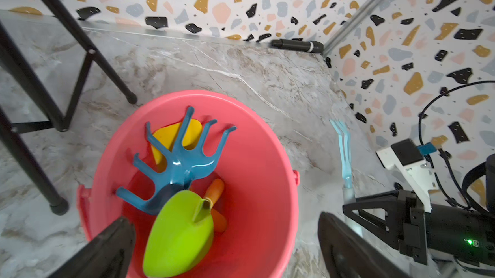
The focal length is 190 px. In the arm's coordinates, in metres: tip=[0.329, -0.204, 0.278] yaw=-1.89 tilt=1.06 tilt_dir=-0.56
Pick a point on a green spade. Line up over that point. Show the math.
Green spade: at (178, 237)
Going straight down, the gripper lands at: (178, 233)
Offset right in the image ≈ 0.001 m
Offset up in the image ≈ -0.003 m
Image right, in the arm's axes = (cos(yaw), sin(yaw)) = (cos(-1.89), sin(-1.89)) = (-0.314, -0.949)
Image up, in the arm's axes = (-sin(yaw), cos(yaw)) = (0.949, -0.314)
Move = offset right × image right + offset up × image up = 0.001 × (-0.314, -0.949) + (-0.003) × (0.949, -0.314) = (-0.003, 0.000) m
Goal = tip + move = (0.329, -0.204) + (-0.003, 0.000) = (0.326, -0.204) m
Length of the move = √((-0.003)² + 0.000²) = 0.003 m
Already lined up (within 0.02 m)? 0.003 < 0.02, so yes
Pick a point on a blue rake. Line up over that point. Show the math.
Blue rake: at (181, 157)
Going straight down, the gripper lands at: (178, 233)
Offset right in the image ≈ -0.001 m
Offset up in the image ≈ 0.084 m
Image right, in the arm's axes = (cos(yaw), sin(yaw)) = (cos(-1.89), sin(-1.89)) = (-0.314, -0.949)
Image up, in the arm's axes = (-sin(yaw), cos(yaw)) = (0.949, -0.314)
Move = offset right × image right + offset up × image up = -0.001 × (-0.314, -0.949) + 0.084 × (0.949, -0.314) = (0.080, -0.025) m
Goal = tip + move = (0.329, -0.204) + (0.080, -0.025) = (0.409, -0.229) m
Length of the move = √(0.080² + (-0.025)²) = 0.084 m
Already lined up (within 0.02 m)? 0.084 ≥ 0.02, so no
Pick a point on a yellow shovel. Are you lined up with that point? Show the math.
Yellow shovel: at (191, 131)
Going straight down, the gripper lands at: (178, 233)
Offset right in the image ≈ 0.007 m
Offset up in the image ≈ 0.117 m
Image right, in the arm's axes = (cos(yaw), sin(yaw)) = (cos(-1.89), sin(-1.89)) = (-0.314, -0.949)
Image up, in the arm's axes = (-sin(yaw), cos(yaw)) = (0.949, -0.314)
Move = offset right × image right + offset up × image up = 0.007 × (-0.314, -0.949) + 0.117 × (0.949, -0.314) = (0.109, -0.043) m
Goal = tip + move = (0.329, -0.204) + (0.109, -0.043) = (0.438, -0.247) m
Length of the move = √(0.109² + (-0.043)²) = 0.117 m
Lined up (within 0.02 m)? 0.117 ≥ 0.02, so no
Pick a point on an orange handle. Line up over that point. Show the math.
Orange handle: at (214, 190)
Going straight down, the gripper lands at: (178, 233)
Offset right in the image ≈ 0.067 m
Offset up in the image ≈ 0.060 m
Image right, in the arm's axes = (cos(yaw), sin(yaw)) = (cos(-1.89), sin(-1.89)) = (-0.314, -0.949)
Image up, in the arm's axes = (-sin(yaw), cos(yaw)) = (0.949, -0.314)
Move = offset right × image right + offset up × image up = 0.067 × (-0.314, -0.949) + 0.060 × (0.949, -0.314) = (0.036, -0.082) m
Goal = tip + move = (0.329, -0.204) + (0.036, -0.082) = (0.365, -0.286) m
Length of the move = √(0.036² + (-0.082)²) = 0.090 m
Already lined up (within 0.02 m)? 0.090 ≥ 0.02, so no
